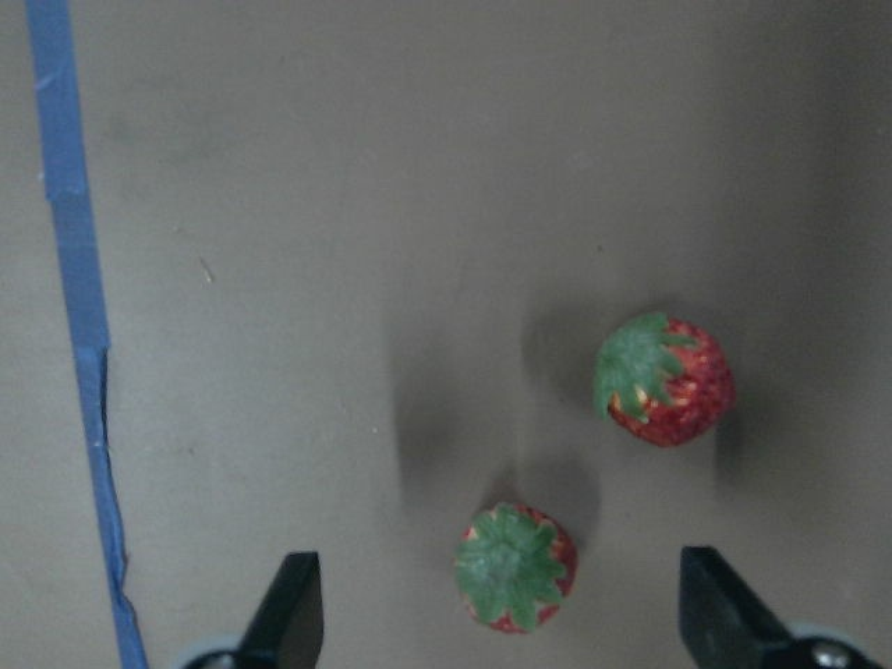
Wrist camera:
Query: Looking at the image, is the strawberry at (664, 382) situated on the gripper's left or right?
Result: right
